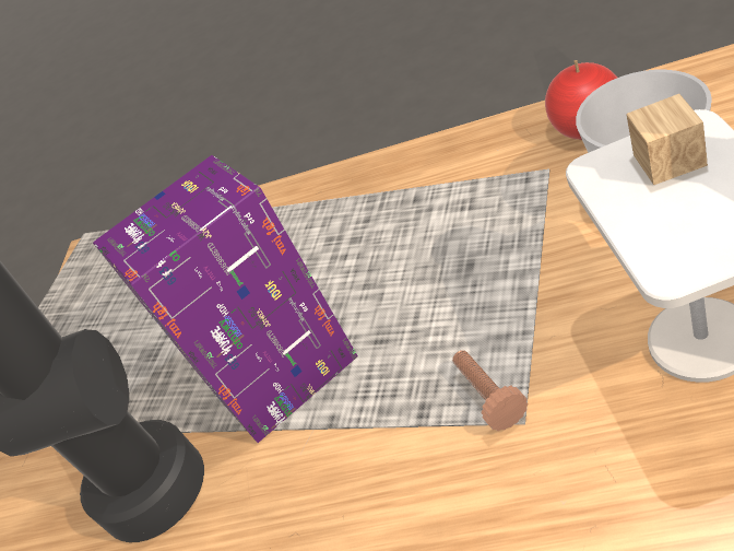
(1) Please compute the straight-line distance between the surface at (653, 294) and the cube at pixel (667, 139). Use a full sentence.
Solution: The 3D distance between the surface at (653, 294) and the cube at pixel (667, 139) comes to 3.4 inches.
(2) Please compute the straight-line distance between the bolt at pixel (498, 401) and the box at pixel (231, 293). Use a full sentence.
Solution: The 3D distance between the bolt at pixel (498, 401) and the box at pixel (231, 293) comes to 7.0 inches.
(3) Please compute the straight-line distance between the surface at (731, 518) and the surface at (140, 394). Use a full sentence.
Solution: The 3D distance between the surface at (731, 518) and the surface at (140, 394) comes to 17.2 inches.
(4) Please compute the straight-line distance between the surface at (233, 333) and the surface at (201, 390). Use a full sentence.
Solution: The 3D distance between the surface at (233, 333) and the surface at (201, 390) comes to 5.0 inches.
(5) Please compute the straight-line distance between the surface at (51, 453) and the surface at (91, 510). Use a full sentence.
Solution: The 3D distance between the surface at (51, 453) and the surface at (91, 510) comes to 4.8 inches.
(6) Which one is deeper in the image, the cube at pixel (667, 139) or the box at pixel (231, 293)? Use a full sentence.
Solution: Comparing the cube at pixel (667, 139) and the box at pixel (231, 293), the more distant object is the box.
(7) Is the bolt at pixel (498, 401) at less than 28 inches from the camera? Yes or no?
Solution: yes
